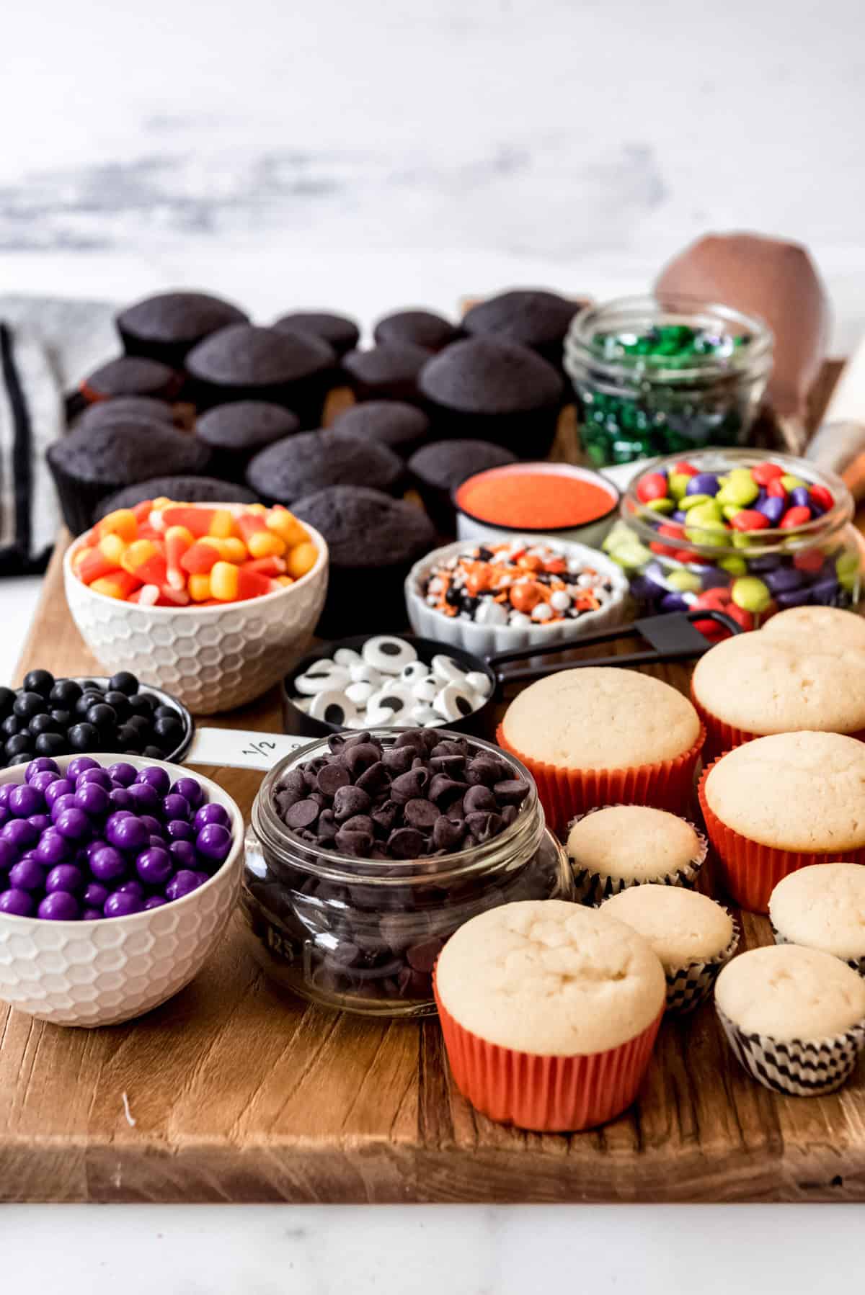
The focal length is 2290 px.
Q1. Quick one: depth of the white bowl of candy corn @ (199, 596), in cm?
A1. 87.2

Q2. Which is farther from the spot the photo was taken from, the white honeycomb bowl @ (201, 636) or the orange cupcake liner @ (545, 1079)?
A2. white honeycomb bowl

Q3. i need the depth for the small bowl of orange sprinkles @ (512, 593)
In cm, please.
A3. 92.1

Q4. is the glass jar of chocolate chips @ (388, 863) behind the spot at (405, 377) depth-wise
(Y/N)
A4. N.

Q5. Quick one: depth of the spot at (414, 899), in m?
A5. 0.715

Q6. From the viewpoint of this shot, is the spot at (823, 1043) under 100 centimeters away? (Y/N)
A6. Y.

